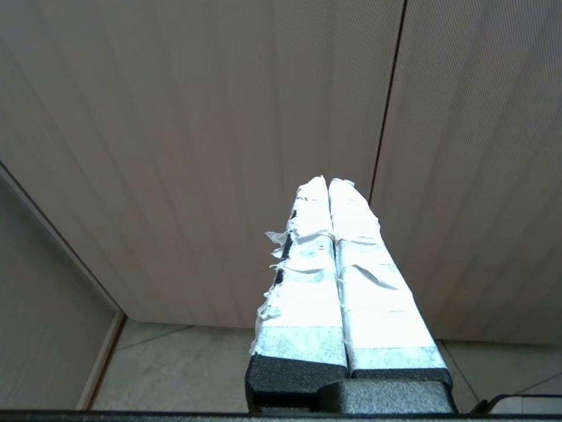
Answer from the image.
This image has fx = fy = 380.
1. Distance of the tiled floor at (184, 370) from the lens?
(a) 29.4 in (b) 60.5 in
a
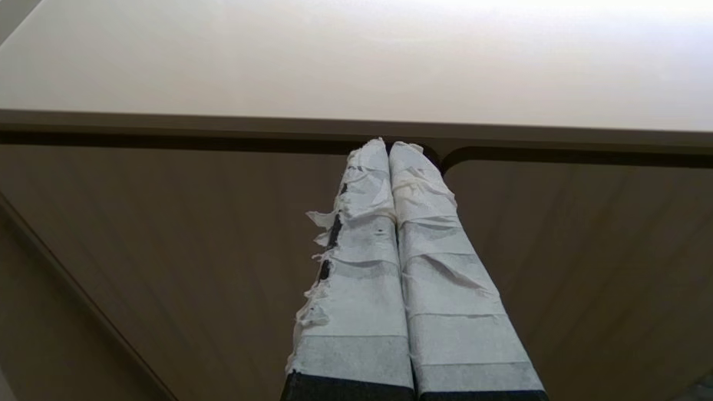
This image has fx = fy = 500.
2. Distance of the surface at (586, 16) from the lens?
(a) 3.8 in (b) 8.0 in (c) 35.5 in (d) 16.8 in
d
